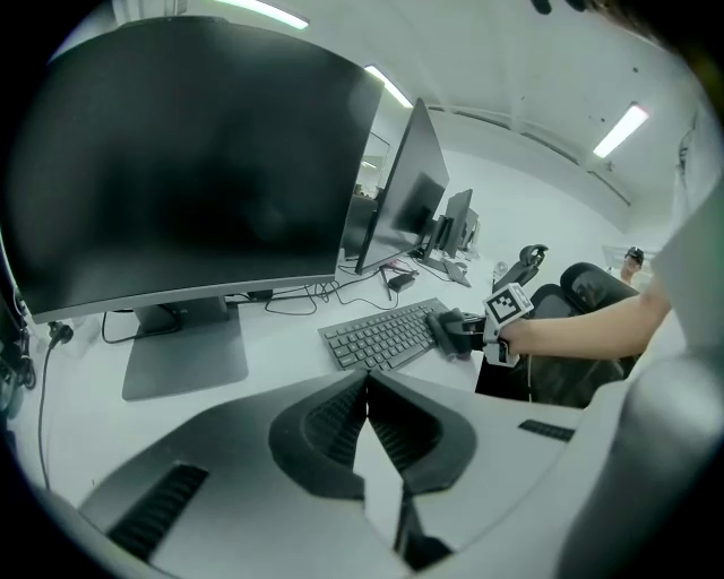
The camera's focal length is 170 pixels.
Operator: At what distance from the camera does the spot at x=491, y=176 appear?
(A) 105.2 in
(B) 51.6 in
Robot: A
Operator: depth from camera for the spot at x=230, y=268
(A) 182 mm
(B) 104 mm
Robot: A
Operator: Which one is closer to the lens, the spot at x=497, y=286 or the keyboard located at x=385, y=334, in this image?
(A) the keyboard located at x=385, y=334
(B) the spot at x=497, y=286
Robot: A
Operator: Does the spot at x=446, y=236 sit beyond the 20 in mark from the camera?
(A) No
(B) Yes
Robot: B
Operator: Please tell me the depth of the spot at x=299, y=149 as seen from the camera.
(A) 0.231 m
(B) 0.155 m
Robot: B
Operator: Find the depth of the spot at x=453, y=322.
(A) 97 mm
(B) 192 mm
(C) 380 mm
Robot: C
